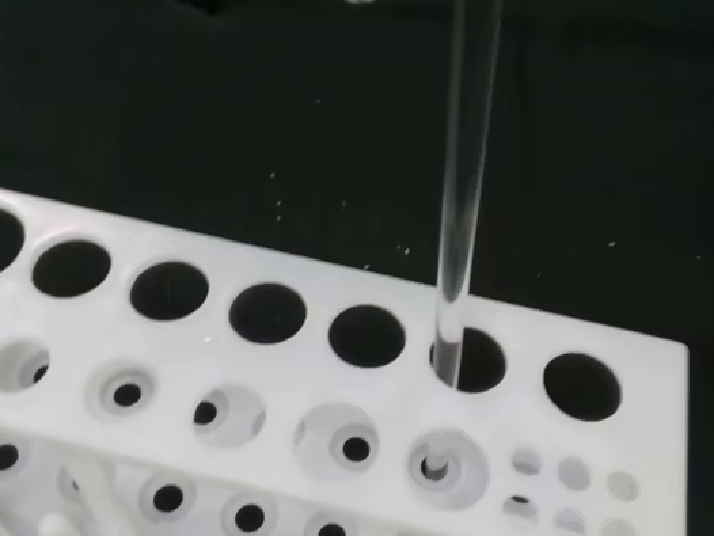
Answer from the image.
Q: how far away is the white test tube rack at (x=289, y=394) from the surface at (x=654, y=56)
No need to be exact.
A: 309 mm
Q: how far away is the surface at (x=174, y=143) from the surface at (x=673, y=513)
No need to be exact.
A: 266 mm
Q: how far away is the surface at (x=506, y=189) from the surface at (x=512, y=92)
No need to be exact.
A: 63 mm
Q: how far away is the surface at (x=672, y=422) from the surface at (x=508, y=350)
No need to be exact.
A: 46 mm
Q: For my depth test, please say which of the white test tube rack at (x=289, y=394) and the surface at (x=174, y=143) is the farther object.
A: The surface at (x=174, y=143)
Q: nearer the camera? the surface at (x=508, y=350) or the surface at (x=654, y=56)
A: The surface at (x=508, y=350)
Q: By how much does the camera's distance to the surface at (x=506, y=189) exceed its distance to the surface at (x=673, y=513)? No need to be exact.
A: 172 mm
Q: Range to the surface at (x=512, y=92)? No need to be exact.
A: 408 mm
